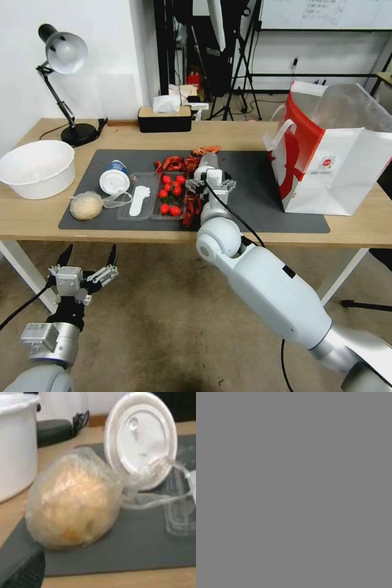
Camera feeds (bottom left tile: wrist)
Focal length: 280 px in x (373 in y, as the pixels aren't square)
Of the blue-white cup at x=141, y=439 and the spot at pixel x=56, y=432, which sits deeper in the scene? Of the two, the blue-white cup at x=141, y=439 and the spot at pixel x=56, y=432, the farther is the spot at pixel x=56, y=432.
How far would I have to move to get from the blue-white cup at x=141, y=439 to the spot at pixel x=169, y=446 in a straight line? The vector from the blue-white cup at x=141, y=439 to the spot at pixel x=169, y=446 has a length of 34 millimetres.
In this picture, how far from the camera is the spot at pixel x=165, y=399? The camera is separated from the spot at pixel x=165, y=399 by 683 millimetres.
